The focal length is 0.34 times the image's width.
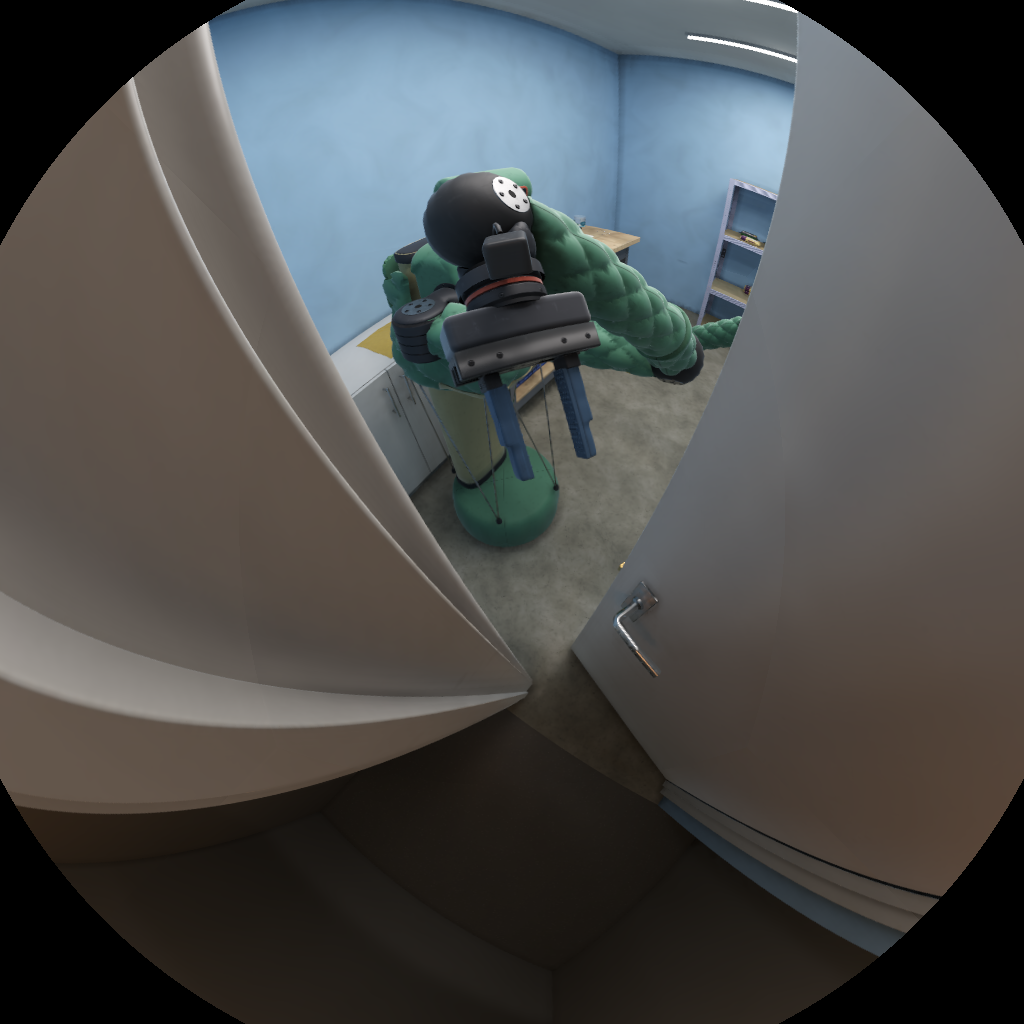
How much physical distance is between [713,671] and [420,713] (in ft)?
1.52

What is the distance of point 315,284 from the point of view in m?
1.10

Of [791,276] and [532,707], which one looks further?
[532,707]

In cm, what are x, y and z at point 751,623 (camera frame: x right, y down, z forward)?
(25.4, 11.8, 29.5)

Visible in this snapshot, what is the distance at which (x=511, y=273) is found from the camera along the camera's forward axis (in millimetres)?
156

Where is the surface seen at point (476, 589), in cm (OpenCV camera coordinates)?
(-16.9, 36.8, 161.9)

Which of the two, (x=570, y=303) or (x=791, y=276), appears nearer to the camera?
(x=791, y=276)

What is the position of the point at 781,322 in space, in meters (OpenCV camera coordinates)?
(0.158, -0.111, 0.139)

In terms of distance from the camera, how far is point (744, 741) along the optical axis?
392mm

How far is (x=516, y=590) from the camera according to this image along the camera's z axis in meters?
1.60

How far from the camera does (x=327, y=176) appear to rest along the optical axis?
0.78 metres

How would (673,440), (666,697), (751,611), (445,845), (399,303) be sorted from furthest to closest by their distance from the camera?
1. (673,440)
2. (445,845)
3. (399,303)
4. (666,697)
5. (751,611)

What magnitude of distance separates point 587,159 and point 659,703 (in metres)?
3.41

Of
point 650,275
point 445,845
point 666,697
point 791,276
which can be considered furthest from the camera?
point 650,275

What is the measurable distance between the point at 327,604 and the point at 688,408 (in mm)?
2501

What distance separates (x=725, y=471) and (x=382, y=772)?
1.72 meters

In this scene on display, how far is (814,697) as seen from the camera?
226 millimetres

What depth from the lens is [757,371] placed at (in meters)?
0.17

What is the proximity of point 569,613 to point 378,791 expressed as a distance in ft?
4.11

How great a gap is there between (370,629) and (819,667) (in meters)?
0.37

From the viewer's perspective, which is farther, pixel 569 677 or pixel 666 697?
pixel 569 677

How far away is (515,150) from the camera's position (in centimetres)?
128.4

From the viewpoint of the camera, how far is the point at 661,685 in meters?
0.64
